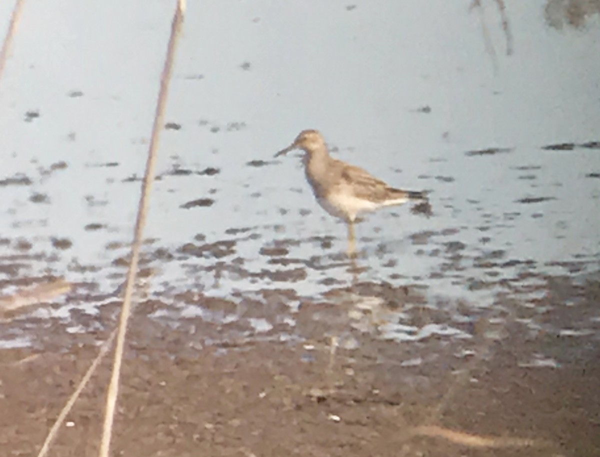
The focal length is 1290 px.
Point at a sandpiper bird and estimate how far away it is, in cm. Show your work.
Location: (344, 184)
Endpoints: (289, 146), (426, 200)
Apparent size = √((426 - 289)² + (200 - 146)²) = 147 px
Actual size ≈ 19.0 cm
Distance from the camera = focal length × actual size / apparent size = 1290 × 19.0 / 147 = 166.7 cm
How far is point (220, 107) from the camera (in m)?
1.690
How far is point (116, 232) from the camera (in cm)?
165.7
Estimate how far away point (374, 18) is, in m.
1.661
